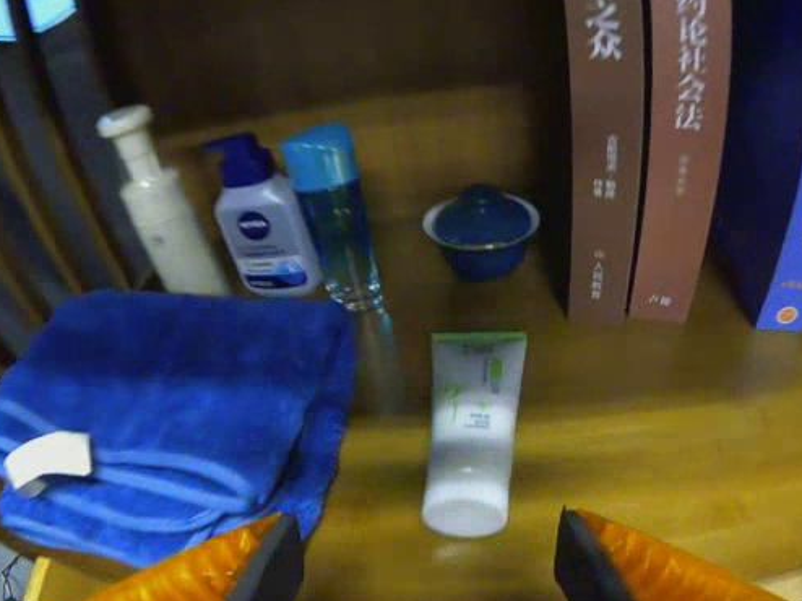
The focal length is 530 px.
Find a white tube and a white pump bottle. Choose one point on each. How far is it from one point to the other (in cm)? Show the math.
White tube: pixel (474, 434), depth ≈ 21.8 cm
White pump bottle: pixel (159, 207), depth ≈ 29.6 cm
Offset in the image plane ≈ 23.2 cm
Depth offset = 29.6 − 21.8 = 7.8 cm
Distance = √(offset in the image plane² + depth offset²) = √(23.2² + 7.8²) = 24.5 cm
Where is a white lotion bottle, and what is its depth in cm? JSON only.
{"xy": [265, 228], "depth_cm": 32.8}
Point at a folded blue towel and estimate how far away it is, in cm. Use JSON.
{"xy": [176, 419], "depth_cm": 20.3}
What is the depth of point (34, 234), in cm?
27.2
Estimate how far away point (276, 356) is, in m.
0.232
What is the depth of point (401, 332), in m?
0.326
